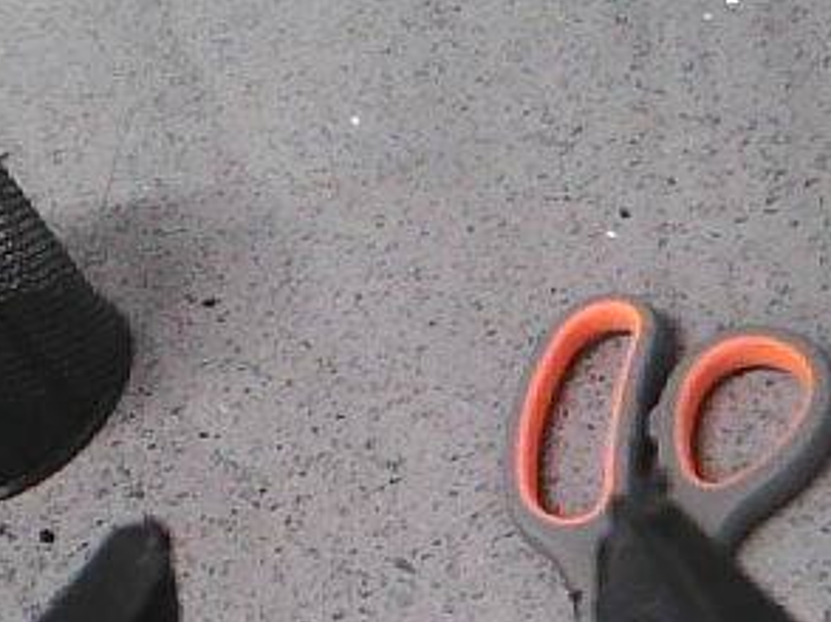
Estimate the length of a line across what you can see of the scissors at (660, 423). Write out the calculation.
Physical size: about 7.7 cm
Endpoints: (526, 534), (773, 331)
Apparent size = sqrt((773 - 526)^2 + (534 - 331)^2) = 320 px
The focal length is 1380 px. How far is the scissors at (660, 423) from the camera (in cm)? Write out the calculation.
Distance = focal length * physical size / apparent size = 1380 * 7.7 / 320 = 33.2 cm
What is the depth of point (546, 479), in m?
0.342
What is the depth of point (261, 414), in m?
0.388
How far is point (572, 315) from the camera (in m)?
0.358
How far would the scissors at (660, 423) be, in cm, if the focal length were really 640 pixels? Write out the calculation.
Distance = focal length * physical size / apparent size = 640 * 7.7 / 320 = 15.4 cm
